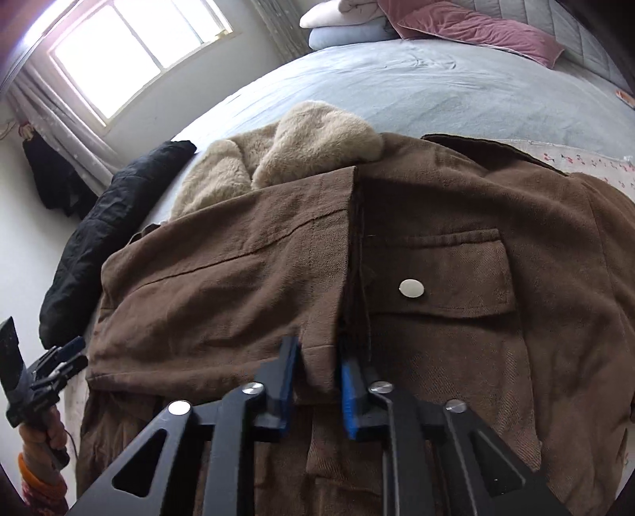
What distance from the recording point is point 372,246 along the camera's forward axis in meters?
0.146

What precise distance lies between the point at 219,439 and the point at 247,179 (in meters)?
0.228

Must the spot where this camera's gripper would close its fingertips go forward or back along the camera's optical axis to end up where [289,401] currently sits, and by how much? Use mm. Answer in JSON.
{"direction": "back", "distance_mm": 56}

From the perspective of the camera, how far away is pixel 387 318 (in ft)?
0.412

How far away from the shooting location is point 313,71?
1.838 ft

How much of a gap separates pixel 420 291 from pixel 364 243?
0.151ft

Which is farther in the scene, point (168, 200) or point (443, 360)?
point (168, 200)

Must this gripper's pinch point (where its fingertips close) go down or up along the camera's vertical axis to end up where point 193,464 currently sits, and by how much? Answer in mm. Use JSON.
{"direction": "down", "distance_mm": 19}

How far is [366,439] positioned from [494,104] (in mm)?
420

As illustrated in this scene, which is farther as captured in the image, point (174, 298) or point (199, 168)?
point (199, 168)

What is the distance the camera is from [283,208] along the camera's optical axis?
0.496 feet

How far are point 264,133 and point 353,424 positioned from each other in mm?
334

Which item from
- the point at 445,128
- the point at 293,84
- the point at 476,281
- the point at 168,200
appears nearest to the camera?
the point at 476,281

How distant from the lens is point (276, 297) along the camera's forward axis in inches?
4.92

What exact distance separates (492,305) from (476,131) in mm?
226

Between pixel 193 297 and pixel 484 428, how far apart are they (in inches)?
6.59

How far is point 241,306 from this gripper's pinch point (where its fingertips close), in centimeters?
5.1

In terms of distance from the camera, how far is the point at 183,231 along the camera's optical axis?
179mm

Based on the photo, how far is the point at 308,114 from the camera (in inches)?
7.99

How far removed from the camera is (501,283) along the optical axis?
0.105m

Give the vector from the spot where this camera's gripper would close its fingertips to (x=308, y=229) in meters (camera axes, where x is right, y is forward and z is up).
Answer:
(-0.007, 0.003, 0.062)

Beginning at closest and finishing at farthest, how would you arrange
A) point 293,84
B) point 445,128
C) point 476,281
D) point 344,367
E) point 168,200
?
1. point 344,367
2. point 476,281
3. point 445,128
4. point 168,200
5. point 293,84

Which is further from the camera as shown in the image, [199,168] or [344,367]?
[199,168]

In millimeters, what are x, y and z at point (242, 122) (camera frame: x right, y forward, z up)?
(-178, 464, 356)

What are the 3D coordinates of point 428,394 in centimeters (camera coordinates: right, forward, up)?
(5.2, 10.0, -5.7)

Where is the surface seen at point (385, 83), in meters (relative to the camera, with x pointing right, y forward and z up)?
(0.123, 0.341, 0.362)

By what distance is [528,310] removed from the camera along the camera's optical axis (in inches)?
3.94
